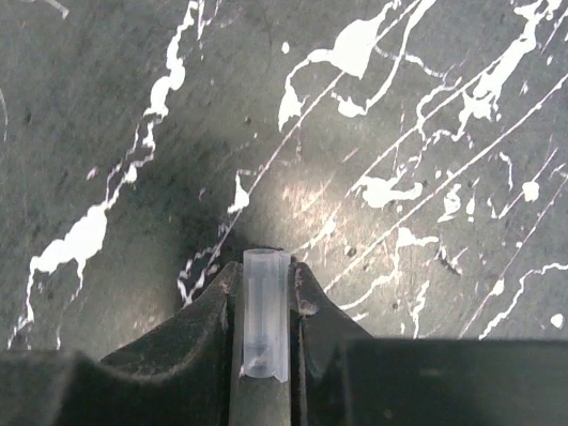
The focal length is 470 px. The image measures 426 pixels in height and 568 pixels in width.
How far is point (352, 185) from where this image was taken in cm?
15.6

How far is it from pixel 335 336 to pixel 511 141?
0.114 m

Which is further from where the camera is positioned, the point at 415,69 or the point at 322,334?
the point at 415,69

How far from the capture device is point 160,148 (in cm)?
14.9

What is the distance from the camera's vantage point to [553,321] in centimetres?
16.7

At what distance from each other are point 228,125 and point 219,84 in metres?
0.014

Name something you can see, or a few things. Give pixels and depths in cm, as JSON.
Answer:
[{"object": "greyish translucent pen cap", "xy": [266, 315], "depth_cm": 15.4}]

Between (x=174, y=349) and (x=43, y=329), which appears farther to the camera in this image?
(x=43, y=329)

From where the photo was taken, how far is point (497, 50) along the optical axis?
0.159 metres

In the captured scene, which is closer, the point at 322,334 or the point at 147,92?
the point at 322,334

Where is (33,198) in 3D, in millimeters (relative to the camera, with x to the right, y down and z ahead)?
(-78, -5, 145)

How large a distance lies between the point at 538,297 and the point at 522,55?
86 mm

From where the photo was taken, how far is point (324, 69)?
153 millimetres

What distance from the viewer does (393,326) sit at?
160 mm

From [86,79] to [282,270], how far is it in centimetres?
8.7

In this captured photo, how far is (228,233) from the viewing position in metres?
0.152

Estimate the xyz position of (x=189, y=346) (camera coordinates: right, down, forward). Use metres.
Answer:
(-0.016, 0.023, 0.080)

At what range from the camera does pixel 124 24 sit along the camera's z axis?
14.5 centimetres
